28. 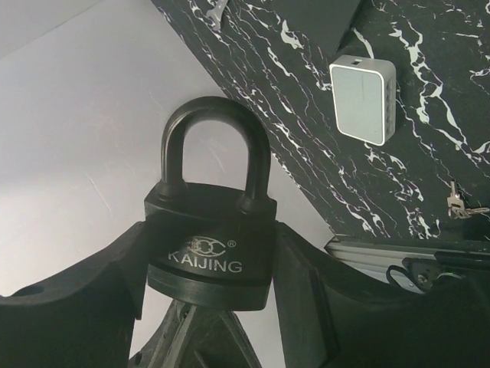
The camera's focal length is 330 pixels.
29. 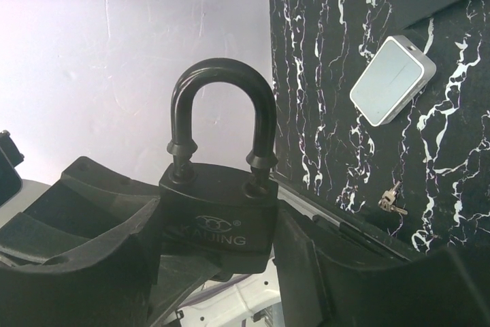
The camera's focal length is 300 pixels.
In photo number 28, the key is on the right.
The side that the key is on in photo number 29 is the right.
